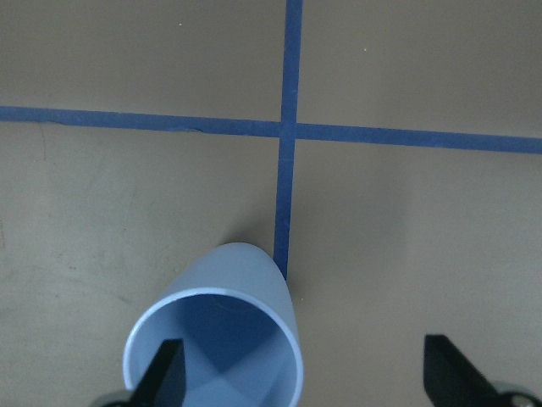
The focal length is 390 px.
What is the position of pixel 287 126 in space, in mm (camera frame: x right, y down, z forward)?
(9, -49, 249)

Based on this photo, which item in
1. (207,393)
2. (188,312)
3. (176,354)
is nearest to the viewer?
(176,354)

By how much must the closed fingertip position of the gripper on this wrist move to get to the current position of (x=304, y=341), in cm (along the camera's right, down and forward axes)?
(1.1, 4.0, 11.8)

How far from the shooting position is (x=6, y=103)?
25.2 centimetres

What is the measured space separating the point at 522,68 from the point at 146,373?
10.27 inches

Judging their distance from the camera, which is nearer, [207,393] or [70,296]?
[207,393]

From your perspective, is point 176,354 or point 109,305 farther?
point 109,305

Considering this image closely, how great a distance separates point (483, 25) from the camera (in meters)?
0.234

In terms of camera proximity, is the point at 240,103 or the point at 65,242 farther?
the point at 65,242

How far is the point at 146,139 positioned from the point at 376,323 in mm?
199

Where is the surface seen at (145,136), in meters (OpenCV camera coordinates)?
(-0.082, -0.043, 0.253)

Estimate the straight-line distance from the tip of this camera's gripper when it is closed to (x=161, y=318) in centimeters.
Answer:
7.7

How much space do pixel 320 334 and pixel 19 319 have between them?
21.6cm

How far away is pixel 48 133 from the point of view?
255mm

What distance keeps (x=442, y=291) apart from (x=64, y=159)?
10.51 inches

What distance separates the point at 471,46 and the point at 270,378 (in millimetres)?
224

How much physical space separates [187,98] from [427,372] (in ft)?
0.650

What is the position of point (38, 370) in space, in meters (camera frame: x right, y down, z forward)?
(-0.174, 0.125, 0.291)

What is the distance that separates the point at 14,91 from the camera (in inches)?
9.86

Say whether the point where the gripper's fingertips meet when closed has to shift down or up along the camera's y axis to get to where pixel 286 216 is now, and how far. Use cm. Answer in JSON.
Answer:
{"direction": "up", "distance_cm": 4.9}

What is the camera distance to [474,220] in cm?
25.7

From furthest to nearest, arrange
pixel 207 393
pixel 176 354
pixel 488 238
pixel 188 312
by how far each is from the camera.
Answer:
1. pixel 488 238
2. pixel 188 312
3. pixel 207 393
4. pixel 176 354

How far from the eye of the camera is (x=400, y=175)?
25.3cm

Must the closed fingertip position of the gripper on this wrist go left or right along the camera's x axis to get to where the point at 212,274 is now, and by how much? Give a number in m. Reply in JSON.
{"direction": "left", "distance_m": 0.039}

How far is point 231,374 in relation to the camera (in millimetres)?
221

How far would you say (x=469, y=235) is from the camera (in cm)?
25.9

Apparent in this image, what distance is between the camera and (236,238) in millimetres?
265
